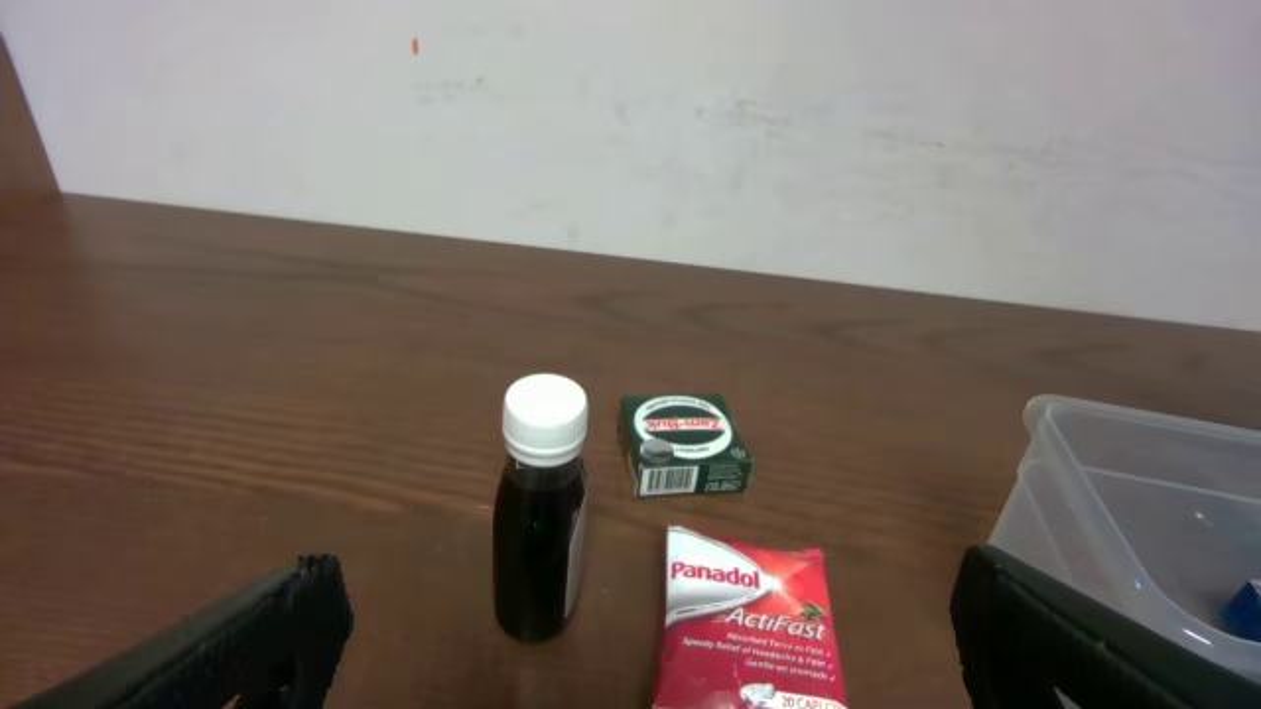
Verify: width of the bottle at (540,503) > 0.7 inches? Yes
